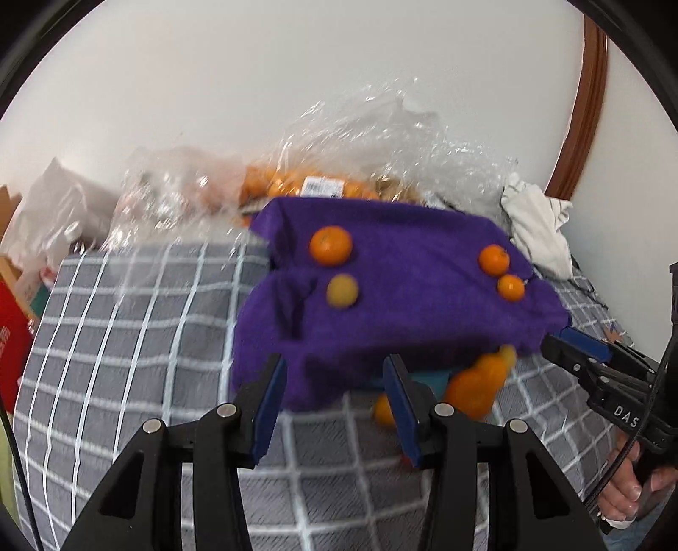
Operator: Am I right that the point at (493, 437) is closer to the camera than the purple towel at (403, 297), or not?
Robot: yes
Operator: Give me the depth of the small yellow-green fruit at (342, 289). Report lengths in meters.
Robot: 0.214
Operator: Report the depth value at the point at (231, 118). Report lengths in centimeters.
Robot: 33.0
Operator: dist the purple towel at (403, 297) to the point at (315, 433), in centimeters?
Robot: 15.1
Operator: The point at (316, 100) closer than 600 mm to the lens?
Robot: yes
